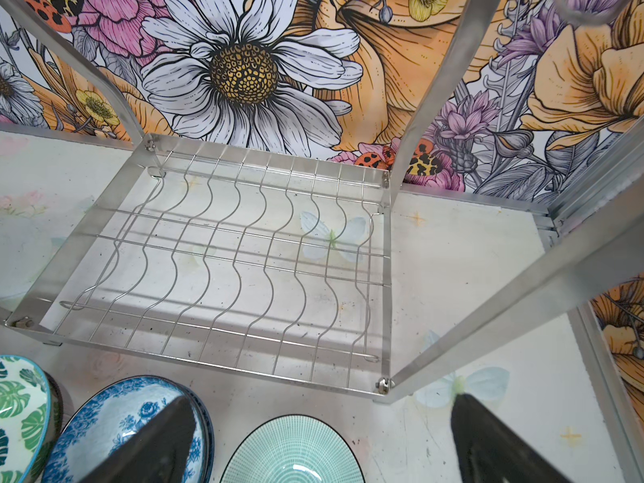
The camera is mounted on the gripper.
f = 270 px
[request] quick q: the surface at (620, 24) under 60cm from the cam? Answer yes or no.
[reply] Yes.
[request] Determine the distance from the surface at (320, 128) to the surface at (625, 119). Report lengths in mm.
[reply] Roughly 428mm.
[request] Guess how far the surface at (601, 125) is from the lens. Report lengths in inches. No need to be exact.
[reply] 15in or so.
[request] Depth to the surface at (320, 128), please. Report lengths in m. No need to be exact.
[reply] About 0.45m from the camera.
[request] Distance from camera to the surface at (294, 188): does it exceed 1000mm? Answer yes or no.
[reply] No.
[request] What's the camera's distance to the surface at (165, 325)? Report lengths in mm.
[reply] Roughly 324mm.
